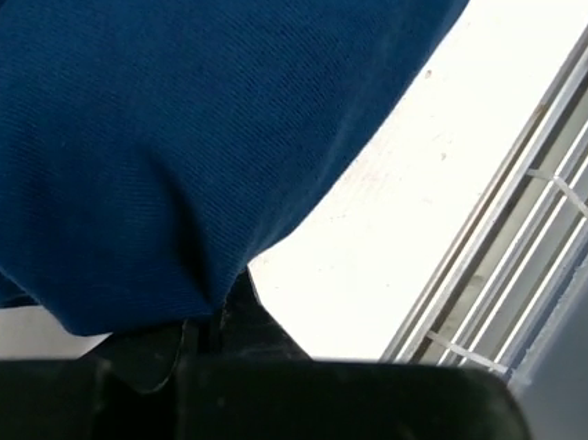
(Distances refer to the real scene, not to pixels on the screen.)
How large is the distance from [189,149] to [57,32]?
1.23 inches

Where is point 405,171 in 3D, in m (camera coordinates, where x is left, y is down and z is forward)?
(-0.044, -0.020, 0.225)

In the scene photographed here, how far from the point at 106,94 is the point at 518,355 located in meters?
0.304

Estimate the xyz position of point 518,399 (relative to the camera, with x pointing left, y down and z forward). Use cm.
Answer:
(-13.5, 10.9, 34.6)

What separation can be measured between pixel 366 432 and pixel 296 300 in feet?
0.596

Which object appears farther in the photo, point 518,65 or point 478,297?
point 478,297

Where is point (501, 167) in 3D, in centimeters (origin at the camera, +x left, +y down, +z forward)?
(-9.7, -2.5, 26.5)

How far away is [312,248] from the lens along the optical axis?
0.209m

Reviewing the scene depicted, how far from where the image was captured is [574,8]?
254 millimetres

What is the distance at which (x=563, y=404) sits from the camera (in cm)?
38.8

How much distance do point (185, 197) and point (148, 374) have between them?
0.125 ft

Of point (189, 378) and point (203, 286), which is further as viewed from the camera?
point (203, 286)

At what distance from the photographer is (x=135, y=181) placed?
9.8 cm

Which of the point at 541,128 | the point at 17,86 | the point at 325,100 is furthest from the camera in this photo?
the point at 541,128

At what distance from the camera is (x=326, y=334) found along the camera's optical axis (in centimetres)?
23.0

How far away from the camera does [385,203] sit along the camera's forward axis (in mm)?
225

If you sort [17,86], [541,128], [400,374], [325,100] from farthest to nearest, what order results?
[541,128]
[325,100]
[17,86]
[400,374]

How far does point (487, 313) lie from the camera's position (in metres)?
0.302

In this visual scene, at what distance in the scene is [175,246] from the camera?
10.4 centimetres

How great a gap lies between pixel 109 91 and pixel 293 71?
0.035 meters

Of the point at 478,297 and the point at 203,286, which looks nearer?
the point at 203,286

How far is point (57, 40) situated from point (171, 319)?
0.054m

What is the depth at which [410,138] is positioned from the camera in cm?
22.1
